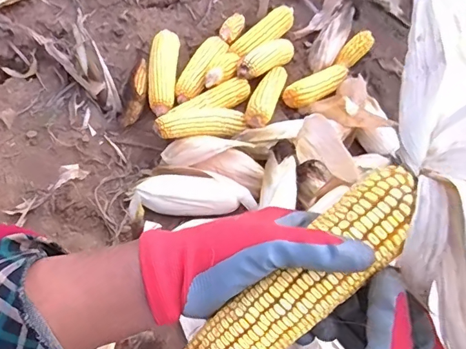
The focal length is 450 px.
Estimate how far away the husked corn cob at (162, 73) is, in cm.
94.2
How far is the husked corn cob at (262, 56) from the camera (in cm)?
95.0
